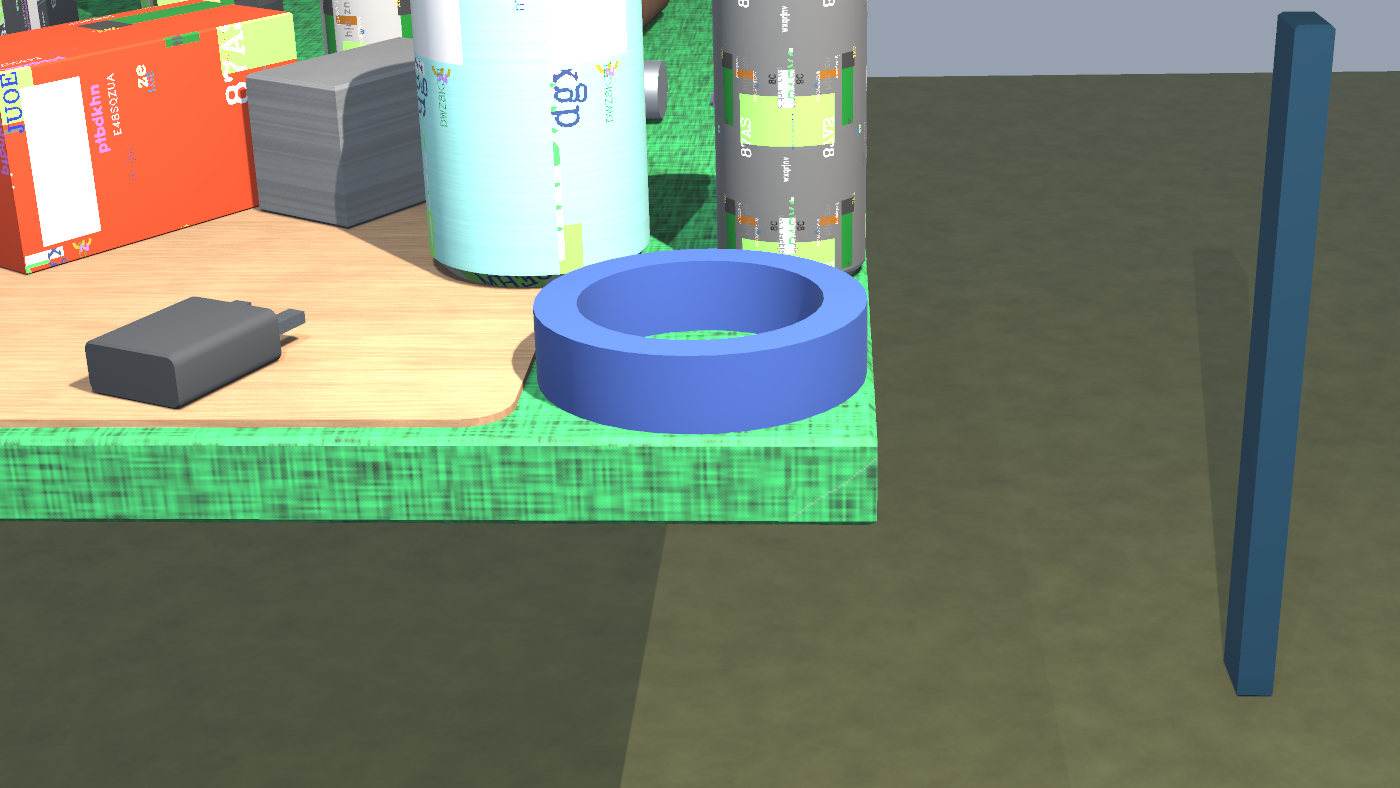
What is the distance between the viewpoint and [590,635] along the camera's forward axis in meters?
2.368

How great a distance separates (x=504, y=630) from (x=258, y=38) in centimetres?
167.8

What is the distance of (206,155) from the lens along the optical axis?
757mm

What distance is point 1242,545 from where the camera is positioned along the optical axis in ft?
7.090

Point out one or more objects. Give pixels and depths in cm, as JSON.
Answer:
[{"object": "charger", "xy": [186, 350], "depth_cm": 57.6}]

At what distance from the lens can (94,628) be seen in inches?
95.16

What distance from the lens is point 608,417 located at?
1.846ft

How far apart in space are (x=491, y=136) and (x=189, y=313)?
0.119 m

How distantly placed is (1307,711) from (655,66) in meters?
1.531

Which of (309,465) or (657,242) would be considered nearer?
(309,465)

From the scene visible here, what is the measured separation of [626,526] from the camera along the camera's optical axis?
2656 mm

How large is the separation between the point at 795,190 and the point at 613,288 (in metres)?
0.081

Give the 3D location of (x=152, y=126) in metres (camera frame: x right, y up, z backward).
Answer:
(-0.208, 0.101, -0.735)

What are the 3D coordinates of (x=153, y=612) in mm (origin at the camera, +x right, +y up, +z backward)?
(-692, -277, -2453)

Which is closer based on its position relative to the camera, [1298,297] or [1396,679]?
[1298,297]

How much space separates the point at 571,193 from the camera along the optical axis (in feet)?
2.174

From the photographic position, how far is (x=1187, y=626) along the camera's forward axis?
2.352m

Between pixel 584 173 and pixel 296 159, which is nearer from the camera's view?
pixel 584 173
